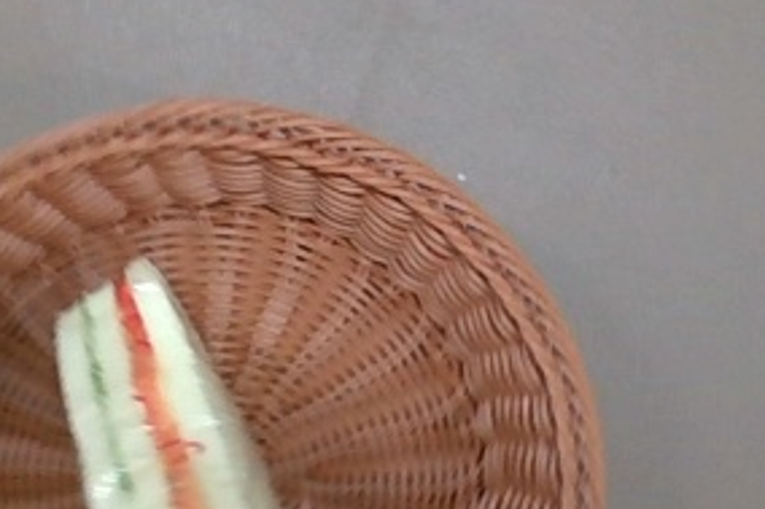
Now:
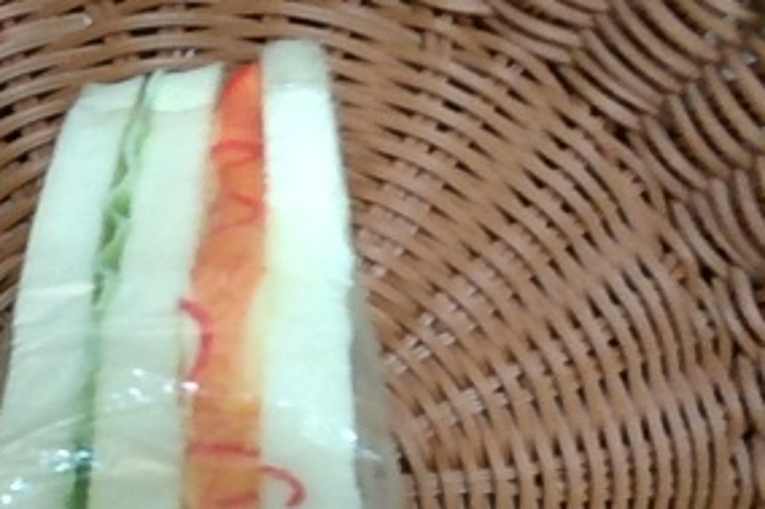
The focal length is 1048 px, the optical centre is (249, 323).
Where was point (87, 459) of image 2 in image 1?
[123, 471]
